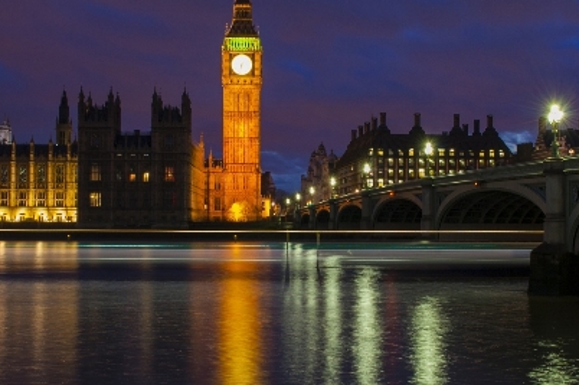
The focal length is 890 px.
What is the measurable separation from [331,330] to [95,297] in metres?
11.4

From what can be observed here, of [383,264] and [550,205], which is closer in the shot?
[550,205]

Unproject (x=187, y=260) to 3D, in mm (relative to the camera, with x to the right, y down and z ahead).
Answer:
(-6439, 4304, 56402)

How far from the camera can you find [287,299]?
31048 mm

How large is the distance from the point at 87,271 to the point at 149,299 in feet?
50.3

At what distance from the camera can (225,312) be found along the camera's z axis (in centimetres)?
2693

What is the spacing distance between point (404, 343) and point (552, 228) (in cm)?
1594

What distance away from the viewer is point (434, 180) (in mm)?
56238

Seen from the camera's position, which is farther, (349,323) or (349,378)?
(349,323)

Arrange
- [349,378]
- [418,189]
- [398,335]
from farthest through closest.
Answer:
[418,189], [398,335], [349,378]

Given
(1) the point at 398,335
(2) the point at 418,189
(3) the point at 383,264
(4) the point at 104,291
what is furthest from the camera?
(2) the point at 418,189

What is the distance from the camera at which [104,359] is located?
58.4ft

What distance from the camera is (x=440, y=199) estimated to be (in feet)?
190

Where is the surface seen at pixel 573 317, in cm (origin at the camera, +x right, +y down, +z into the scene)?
(830, 366, 2556)

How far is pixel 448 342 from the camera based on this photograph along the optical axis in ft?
67.1

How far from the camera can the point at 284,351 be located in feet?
63.2

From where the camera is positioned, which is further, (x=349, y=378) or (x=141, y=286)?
(x=141, y=286)

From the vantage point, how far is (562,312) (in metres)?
26.9

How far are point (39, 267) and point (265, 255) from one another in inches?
734

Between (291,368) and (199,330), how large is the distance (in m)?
5.79

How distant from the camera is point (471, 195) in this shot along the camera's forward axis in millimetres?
53043

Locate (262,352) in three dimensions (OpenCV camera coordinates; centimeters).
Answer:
(-57, 346, 1912)

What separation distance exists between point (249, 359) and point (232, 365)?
77 cm
